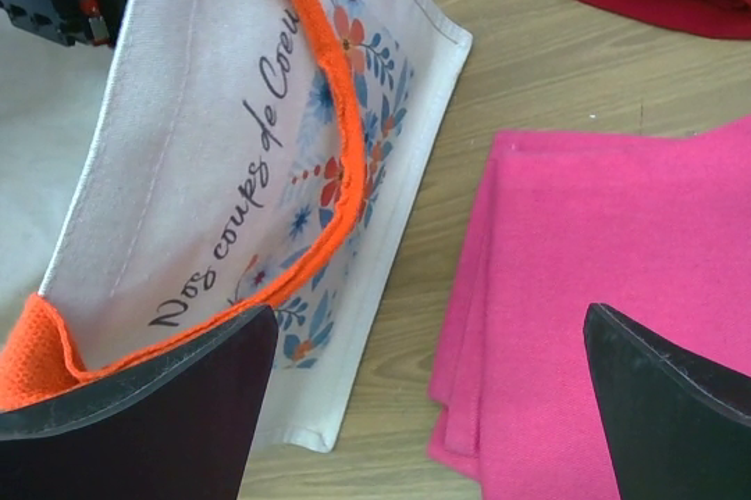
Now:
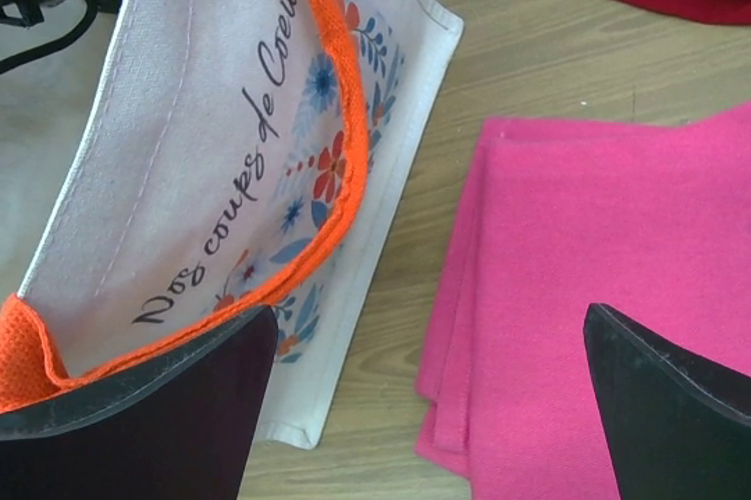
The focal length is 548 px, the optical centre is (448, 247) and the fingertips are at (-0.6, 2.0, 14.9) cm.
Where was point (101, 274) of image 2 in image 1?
[115, 275]
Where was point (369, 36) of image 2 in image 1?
[375, 51]
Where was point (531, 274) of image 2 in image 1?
[541, 281]
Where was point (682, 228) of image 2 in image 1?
[688, 236]
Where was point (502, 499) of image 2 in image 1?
out of view
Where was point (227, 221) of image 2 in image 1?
[234, 226]
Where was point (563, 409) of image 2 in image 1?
[572, 412]
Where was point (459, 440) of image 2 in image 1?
[470, 444]
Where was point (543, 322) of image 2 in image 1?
[551, 328]
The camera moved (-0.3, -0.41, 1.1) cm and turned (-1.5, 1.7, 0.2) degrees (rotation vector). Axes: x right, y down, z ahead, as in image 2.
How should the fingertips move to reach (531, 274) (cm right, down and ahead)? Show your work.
In image 1: (541, 281)
Lens distortion: small
Corrected for the turn = (541, 281) rotated by (1.5, -1.7, -0.2) degrees = (524, 266)
Disparity in y = 266 - 274 = -8 px, too small to triangulate
Estimated depth ≈ 32.7 cm
Right of the camera = (x - centre x) * depth / focal length = (531 - 448) * 32.7 / 548 = 5.0 cm
Down from the camera = (y - centre y) * depth / focal length = (274 - 247) * 32.7 / 548 = 1.6 cm
Offset = (right, down, depth) - fingertips = (5.0, 1.6, 32.7) - (-0.6, 2.0, 14.9) = (5.6, -0.4, 17.8) cm
Between the fingers? no
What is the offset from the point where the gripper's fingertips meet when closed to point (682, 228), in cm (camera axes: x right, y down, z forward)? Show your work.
In image 1: (688, 236)
Lens distortion: small
Corrected for the turn = (688, 236) rotated by (1.5, -1.7, -0.2) degrees = (669, 221)
Disparity in x = 669 - 682 = -13 px
Pixels from centre = 669 - 448 = 221 px
Depth = (focal length * move right - pixels from centre * move ahead) / disparity = (548 * (-0.3) - 221 * 1.1) / (-13) = (-164.4 - 243.1) / (-13) = -407.5 / (-13) = 31.3 cm
Right of the camera = (x - centre x) * depth / focal length = (682 - 448) * 31.3 / 548 = 13.4 cm
Down from the camera = (y - centre y) * depth / focal length = (228 - 247) * 31.3 / 548 = -1.1 cm
Offset = (right, down, depth) - fingertips = (13.4, -1.1, 31.3) - (-0.6, 2.0, 14.9) = (14.0, -3.1, 16.4) cm
Between the fingers? no
